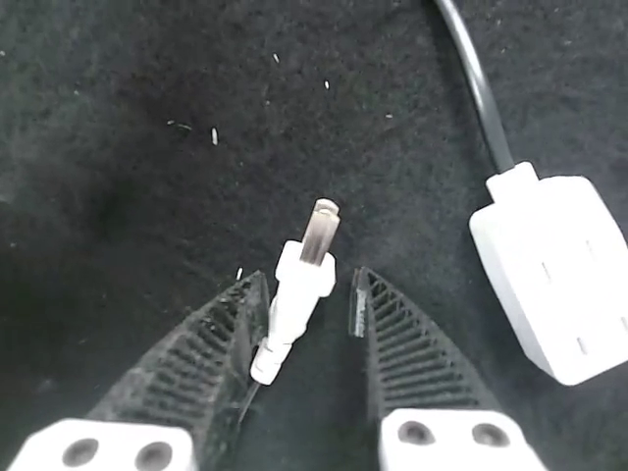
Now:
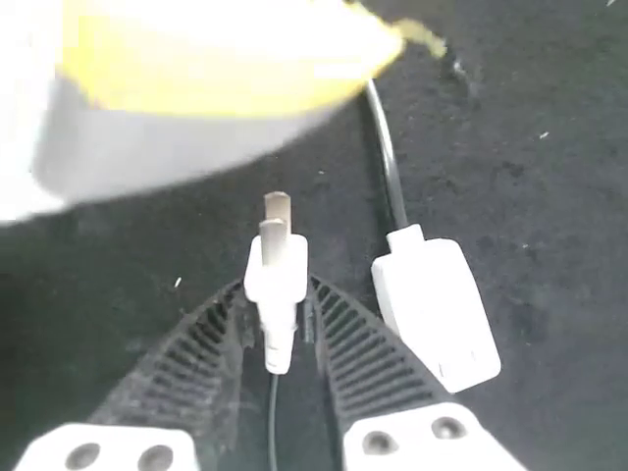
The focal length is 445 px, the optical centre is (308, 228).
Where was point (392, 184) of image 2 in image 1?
[486, 114]
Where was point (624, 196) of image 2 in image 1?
out of view
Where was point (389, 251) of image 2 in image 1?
[491, 201]
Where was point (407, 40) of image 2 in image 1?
out of view
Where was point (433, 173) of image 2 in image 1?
[538, 88]
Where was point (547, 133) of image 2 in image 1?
out of view
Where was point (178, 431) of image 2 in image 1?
on the gripper
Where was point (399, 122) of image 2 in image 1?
[484, 29]
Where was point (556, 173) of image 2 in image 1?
out of view
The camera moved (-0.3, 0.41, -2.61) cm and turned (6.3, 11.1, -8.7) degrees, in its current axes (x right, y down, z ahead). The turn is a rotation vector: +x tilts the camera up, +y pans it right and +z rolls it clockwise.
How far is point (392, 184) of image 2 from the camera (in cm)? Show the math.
In image 1: (486, 114)
Lens distortion: small
Without the rotation = (486, 114) rotated by (-6.3, -11.1, 8.7) degrees = (400, 189)
Parallax in x = 400 - 392 = 8 px, too small to triangulate
Estimated depth ~ 16.1 cm
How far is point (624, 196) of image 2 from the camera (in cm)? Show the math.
In image 1: out of view, so can't triangulate
Estimated depth ~ 17.9 cm
